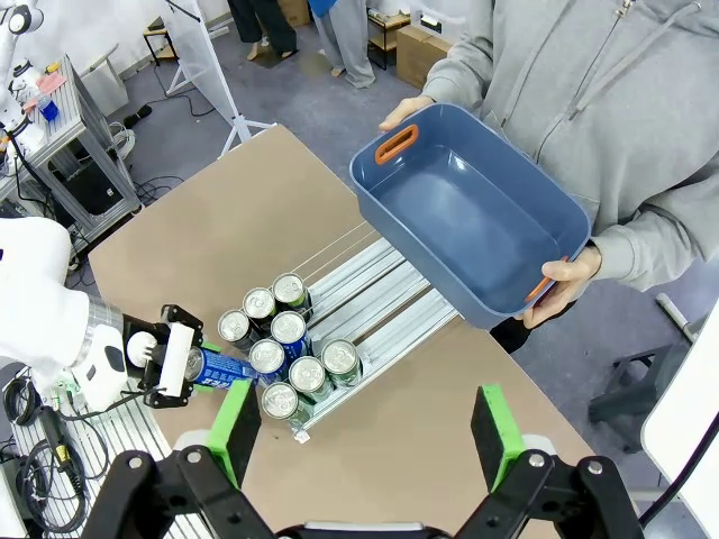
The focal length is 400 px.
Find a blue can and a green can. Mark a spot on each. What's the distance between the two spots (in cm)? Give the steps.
Blue can: pixel (210, 370), depth: about 52.5 cm
Green can: pixel (283, 403), depth: about 54.0 cm
Difference across the image: about 11.1 cm
Depth difference = 54.0 - 52.5 = 1.5 cm
Straight-line distance = sqrt(difference across the image^2 + depth difference^2) = sqrt(11.1^2 + 1.5^2) = 11.2 cm
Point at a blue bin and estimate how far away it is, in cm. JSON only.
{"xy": [461, 202], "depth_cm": 58.5}
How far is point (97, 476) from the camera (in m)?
0.731
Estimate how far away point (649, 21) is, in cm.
30.1
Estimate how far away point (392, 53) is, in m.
2.309
